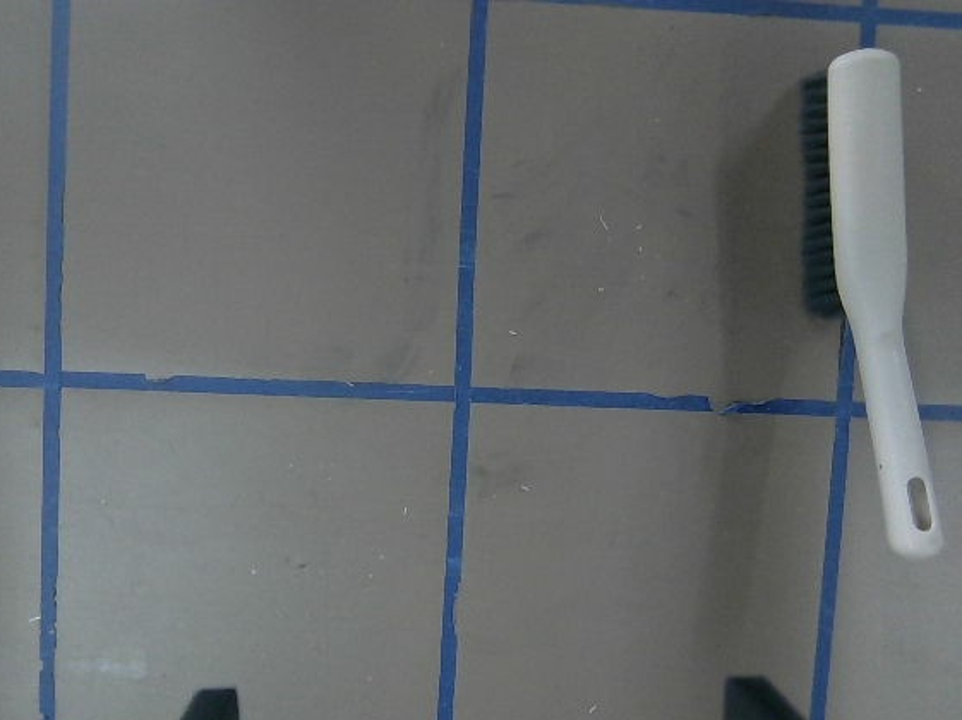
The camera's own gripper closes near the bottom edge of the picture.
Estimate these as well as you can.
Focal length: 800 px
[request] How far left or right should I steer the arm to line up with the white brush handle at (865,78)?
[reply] right by 225 mm
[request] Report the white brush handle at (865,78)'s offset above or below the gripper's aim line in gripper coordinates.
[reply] up by 209 mm
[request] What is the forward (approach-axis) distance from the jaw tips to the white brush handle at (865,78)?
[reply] ~288 mm
